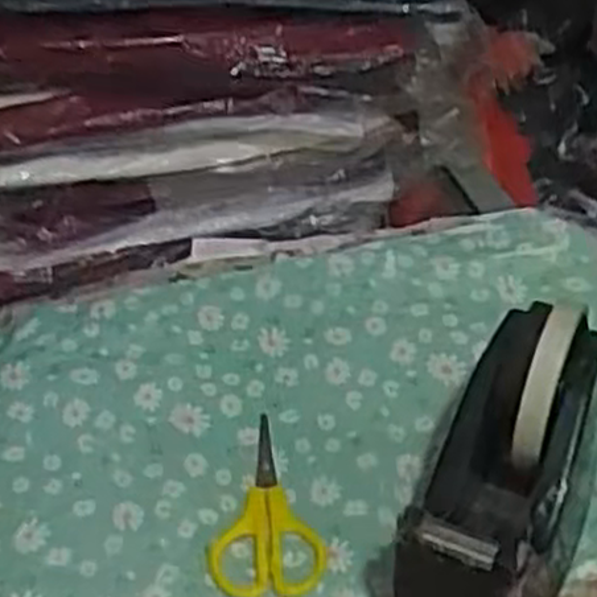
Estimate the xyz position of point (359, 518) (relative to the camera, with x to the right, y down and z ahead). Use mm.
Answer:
(30, 108, 516)

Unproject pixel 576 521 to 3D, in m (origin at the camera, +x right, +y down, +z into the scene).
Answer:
(0.128, 0.102, 0.484)

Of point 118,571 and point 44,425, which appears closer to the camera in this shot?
point 118,571

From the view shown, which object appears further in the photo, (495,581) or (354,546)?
(354,546)

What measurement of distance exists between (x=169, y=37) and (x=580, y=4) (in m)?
0.71

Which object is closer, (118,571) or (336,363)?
(118,571)

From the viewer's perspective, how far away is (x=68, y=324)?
0.60 meters

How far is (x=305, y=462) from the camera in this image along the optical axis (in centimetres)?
54.4

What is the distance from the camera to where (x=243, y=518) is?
514 mm

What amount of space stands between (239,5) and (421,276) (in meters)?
0.19

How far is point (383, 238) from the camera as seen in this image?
63.6 centimetres

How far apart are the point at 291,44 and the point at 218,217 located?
0.374 ft

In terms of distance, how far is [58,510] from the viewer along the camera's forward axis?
516 millimetres

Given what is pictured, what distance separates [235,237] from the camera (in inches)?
25.47

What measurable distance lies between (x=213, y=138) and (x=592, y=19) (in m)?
0.71

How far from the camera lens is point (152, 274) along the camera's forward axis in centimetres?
64.1

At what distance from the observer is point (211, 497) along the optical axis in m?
0.52

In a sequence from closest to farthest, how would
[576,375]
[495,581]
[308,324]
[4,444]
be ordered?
[495,581], [576,375], [4,444], [308,324]

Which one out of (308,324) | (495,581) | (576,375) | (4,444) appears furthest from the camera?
(308,324)

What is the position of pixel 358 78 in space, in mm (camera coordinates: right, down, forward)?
(36, -130, 617)

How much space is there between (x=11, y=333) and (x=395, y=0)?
0.30m

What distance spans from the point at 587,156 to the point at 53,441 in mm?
965
